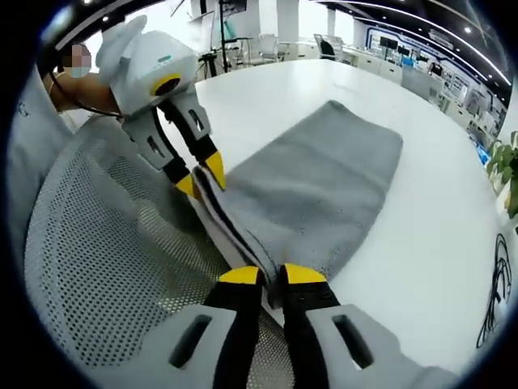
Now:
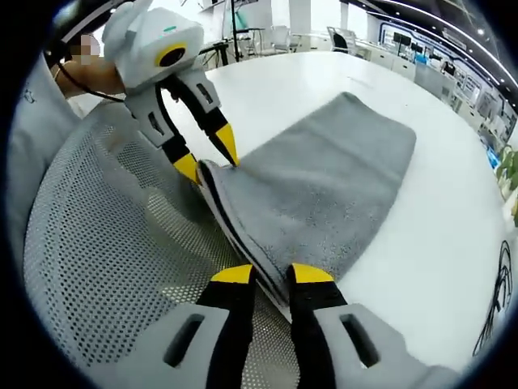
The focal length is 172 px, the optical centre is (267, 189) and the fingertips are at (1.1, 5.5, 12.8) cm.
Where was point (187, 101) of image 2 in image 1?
[179, 126]
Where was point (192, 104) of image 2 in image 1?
[184, 130]
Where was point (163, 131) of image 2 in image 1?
[163, 154]
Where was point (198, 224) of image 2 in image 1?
[190, 236]
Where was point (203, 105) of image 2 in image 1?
[194, 132]
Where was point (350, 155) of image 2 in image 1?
[337, 163]
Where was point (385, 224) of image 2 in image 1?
[374, 227]
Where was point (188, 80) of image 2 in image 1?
[181, 106]
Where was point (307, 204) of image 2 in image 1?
[295, 212]
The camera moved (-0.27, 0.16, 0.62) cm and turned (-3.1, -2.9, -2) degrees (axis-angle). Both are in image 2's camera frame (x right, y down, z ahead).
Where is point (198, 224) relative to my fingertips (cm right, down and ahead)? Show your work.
In image 1: (190, 236)
Lens distortion: small
Without the rotation = (190, 236) rotated by (3.1, 2.9, 2) degrees = (200, 223)
Disparity in x = 200 - 198 = 2 px, too small to triangulate
Depth: about 17.3 cm
Right of the camera: about -7.5 cm
Down from the camera: about 3.8 cm
Offset = (right, down, depth) - fingertips = (-7.5, 3.8, 17.3) - (1.1, 5.5, 12.8) = (-8.6, -1.7, 4.5) cm
Would closing now pinch that exact spot? no
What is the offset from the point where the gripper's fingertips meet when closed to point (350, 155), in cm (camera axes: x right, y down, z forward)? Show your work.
In image 1: (337, 163)
Lens distortion: small
Without the rotation = (337, 163) rotated by (3.1, 2.9, 2) degrees = (349, 155)
Disparity in x = 349 - 350 = -1 px, too small to triangulate
Depth: about 20.6 cm
Right of the camera: about 11.1 cm
Down from the camera: about -4.6 cm
Offset = (right, down, depth) - fingertips = (11.1, -4.6, 20.6) - (1.1, 5.5, 12.8) = (10.0, -10.1, 7.8) cm
Would closing now pinch that exact spot? no
